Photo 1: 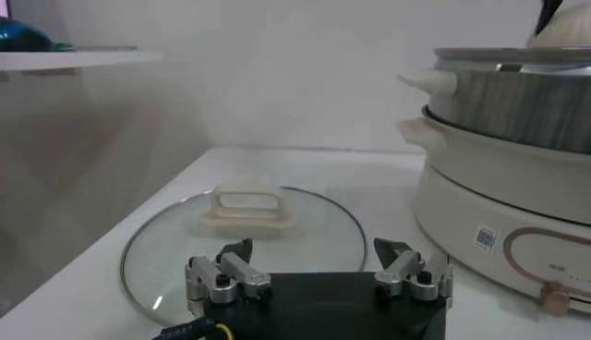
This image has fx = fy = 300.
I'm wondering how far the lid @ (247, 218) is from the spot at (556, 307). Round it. around 0.30 m
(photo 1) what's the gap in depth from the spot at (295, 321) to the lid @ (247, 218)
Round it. around 0.22 m
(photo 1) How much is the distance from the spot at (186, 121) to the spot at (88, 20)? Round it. around 0.29 m
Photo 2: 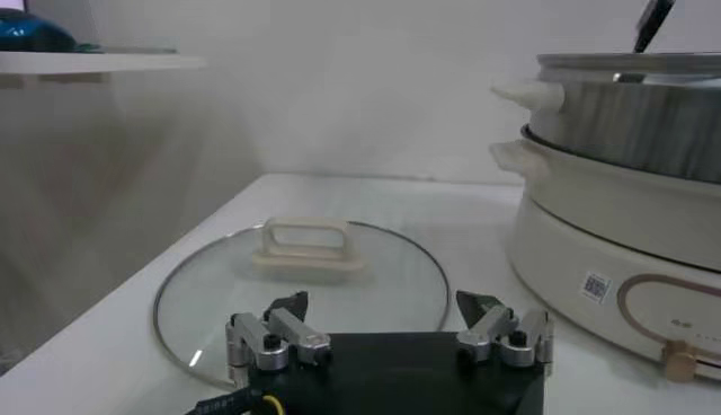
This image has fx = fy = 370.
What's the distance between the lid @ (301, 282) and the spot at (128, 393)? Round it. around 0.17 m
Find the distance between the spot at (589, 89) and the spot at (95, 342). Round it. around 0.43 m
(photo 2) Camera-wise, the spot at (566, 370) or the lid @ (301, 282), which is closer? the spot at (566, 370)
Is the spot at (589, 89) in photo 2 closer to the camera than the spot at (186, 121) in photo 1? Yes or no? yes
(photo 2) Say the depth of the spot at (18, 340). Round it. around 1.00 m
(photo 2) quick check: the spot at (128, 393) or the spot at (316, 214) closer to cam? the spot at (128, 393)
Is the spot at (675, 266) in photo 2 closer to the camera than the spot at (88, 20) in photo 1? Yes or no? yes
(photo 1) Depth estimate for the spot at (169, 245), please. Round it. around 0.36 m
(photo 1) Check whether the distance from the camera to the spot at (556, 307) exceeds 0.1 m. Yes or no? yes
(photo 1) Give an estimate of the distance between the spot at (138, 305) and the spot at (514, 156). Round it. around 0.36 m
